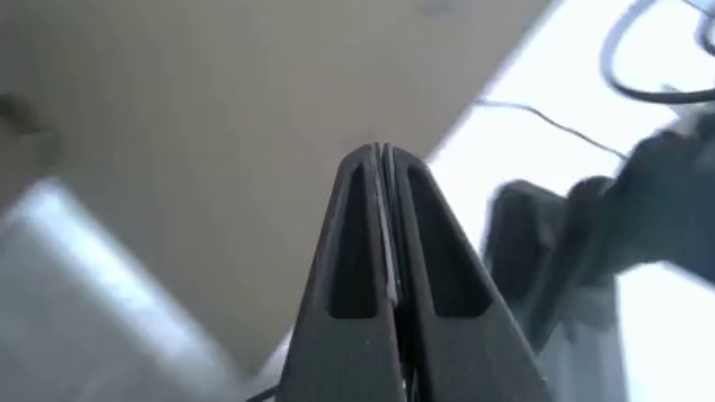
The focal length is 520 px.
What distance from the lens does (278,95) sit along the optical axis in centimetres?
48.4

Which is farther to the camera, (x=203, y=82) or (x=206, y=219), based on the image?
(x=206, y=219)

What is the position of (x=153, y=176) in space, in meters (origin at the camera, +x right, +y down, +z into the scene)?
(-0.245, -0.029, 0.607)

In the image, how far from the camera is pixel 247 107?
19.77 inches

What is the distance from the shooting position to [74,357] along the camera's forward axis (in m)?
0.690

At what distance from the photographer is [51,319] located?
70.2 centimetres

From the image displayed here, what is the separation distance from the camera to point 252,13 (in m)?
0.417

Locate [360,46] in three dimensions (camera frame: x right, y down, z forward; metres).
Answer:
(0.002, -0.127, 0.417)

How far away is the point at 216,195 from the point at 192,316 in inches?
9.82

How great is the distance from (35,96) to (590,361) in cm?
58.8

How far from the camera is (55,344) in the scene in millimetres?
689

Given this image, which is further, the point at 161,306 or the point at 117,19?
the point at 161,306

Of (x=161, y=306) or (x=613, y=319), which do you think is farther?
(x=161, y=306)

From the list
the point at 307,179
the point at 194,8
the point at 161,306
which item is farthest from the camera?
the point at 161,306

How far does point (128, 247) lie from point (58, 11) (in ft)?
1.361

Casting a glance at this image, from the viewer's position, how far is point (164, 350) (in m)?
0.736

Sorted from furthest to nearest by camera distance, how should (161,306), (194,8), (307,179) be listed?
(161,306), (307,179), (194,8)

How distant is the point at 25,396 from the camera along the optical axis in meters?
0.646

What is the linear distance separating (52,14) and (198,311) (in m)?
0.482

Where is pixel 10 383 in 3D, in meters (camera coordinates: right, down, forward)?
(-0.445, 0.234, 0.645)

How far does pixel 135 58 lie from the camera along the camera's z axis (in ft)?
1.530

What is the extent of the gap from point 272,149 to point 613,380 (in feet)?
1.247

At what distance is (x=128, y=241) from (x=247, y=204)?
0.807 feet
